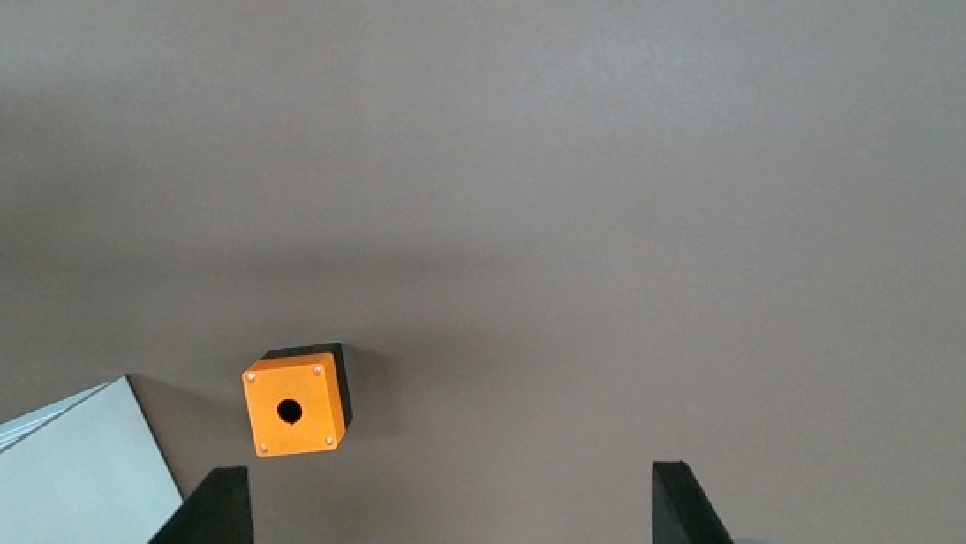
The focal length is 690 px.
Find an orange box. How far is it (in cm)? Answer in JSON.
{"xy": [299, 400], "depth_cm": 58.2}
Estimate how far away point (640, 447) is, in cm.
65.4
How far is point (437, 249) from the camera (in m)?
0.632
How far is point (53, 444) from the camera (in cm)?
53.0
